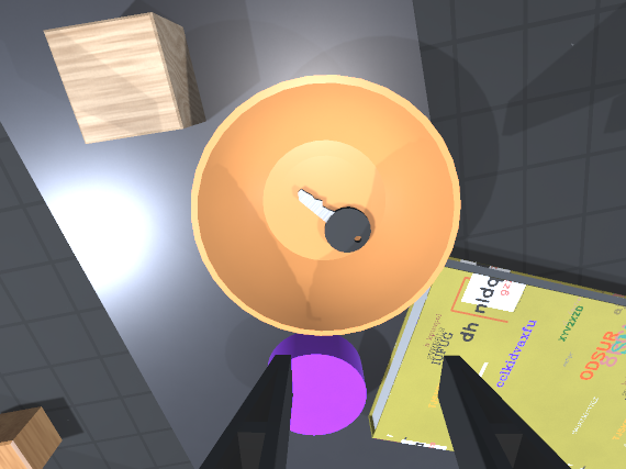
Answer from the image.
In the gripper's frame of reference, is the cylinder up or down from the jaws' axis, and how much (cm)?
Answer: down 9.2 cm
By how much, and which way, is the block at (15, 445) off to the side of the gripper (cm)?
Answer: left 19.8 cm
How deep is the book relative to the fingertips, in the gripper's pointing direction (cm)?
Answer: 11.1 cm
